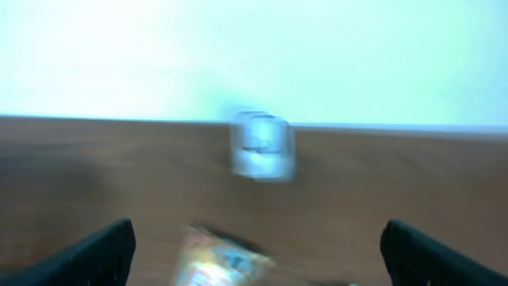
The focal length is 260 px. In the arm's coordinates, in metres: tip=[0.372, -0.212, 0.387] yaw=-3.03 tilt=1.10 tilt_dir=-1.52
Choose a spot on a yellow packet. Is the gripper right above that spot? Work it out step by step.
Yellow packet: at (221, 258)
Spot straight below the gripper: below the picture
Error right in the picture ≈ -0.012 m
Error up in the picture ≈ 0.074 m
Picture right, in the arm's axes = (cos(yaw), sin(yaw)) = (cos(-3.03), sin(-3.03)) = (-0.994, -0.111)
Picture up, in the arm's axes = (-sin(yaw), cos(yaw)) = (0.111, -0.994)
Move = error right × picture right + error up × picture up = -0.012 × (-0.994, -0.111) + 0.074 × (0.111, -0.994) = (0.020, -0.072) m
New position = tip + move = (0.372, -0.212) + (0.020, -0.072) = (0.392, -0.284) m
Distance to move = √(0.020² + (-0.072)²) = 0.075 m
Lined up (within 0.02 m)? 0.075 ≥ 0.02, so no
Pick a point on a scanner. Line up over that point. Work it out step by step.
Scanner: at (263, 144)
Spot straight below the gripper: below the picture
Error right in the picture ≈ 0.054 m
Error up in the picture ≈ 0.283 m
Picture right, in the arm's axes = (cos(yaw), sin(yaw)) = (cos(-3.03), sin(-3.03)) = (-0.994, -0.111)
Picture up, in the arm's axes = (-sin(yaw), cos(yaw)) = (0.111, -0.994)
Move = error right × picture right + error up × picture up = 0.054 × (-0.994, -0.111) + 0.283 × (0.111, -0.994) = (-0.022, -0.287) m
New position = tip + move = (0.372, -0.212) + (-0.022, -0.287) = (0.350, -0.499) m
Distance to move = √((-0.022)² + (-0.287)²) = 0.288 m
Already lined up (within 0.02 m)? 0.288 ≥ 0.02, so no
